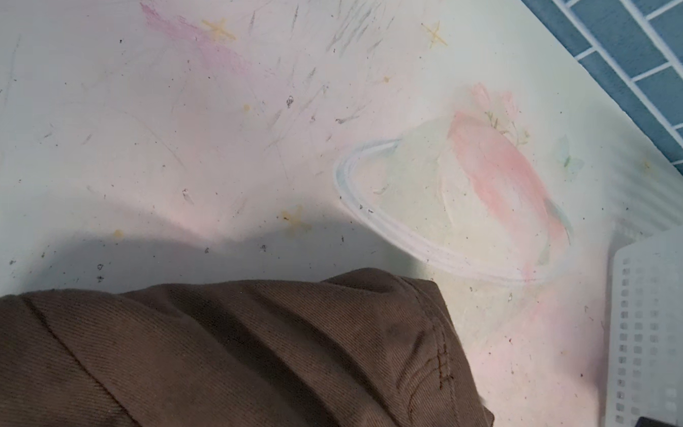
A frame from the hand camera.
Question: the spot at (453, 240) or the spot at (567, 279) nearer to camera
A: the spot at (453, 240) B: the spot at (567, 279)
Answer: A

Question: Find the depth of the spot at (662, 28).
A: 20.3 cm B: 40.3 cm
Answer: B

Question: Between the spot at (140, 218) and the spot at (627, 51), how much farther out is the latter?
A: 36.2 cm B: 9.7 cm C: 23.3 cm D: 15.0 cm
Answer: C

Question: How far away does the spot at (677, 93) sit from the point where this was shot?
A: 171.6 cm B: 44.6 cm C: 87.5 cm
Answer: B

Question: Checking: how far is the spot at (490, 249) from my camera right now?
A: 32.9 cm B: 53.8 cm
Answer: A

